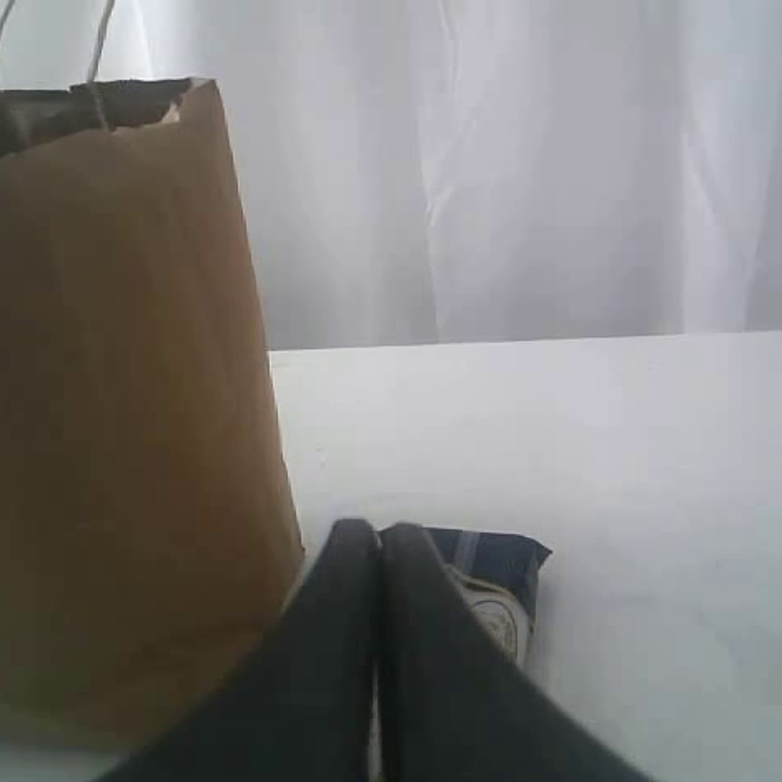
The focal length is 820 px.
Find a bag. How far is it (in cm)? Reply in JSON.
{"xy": [77, 548], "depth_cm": 30.0}
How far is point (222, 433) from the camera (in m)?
0.331
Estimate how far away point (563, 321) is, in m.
0.811
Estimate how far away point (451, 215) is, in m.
0.779
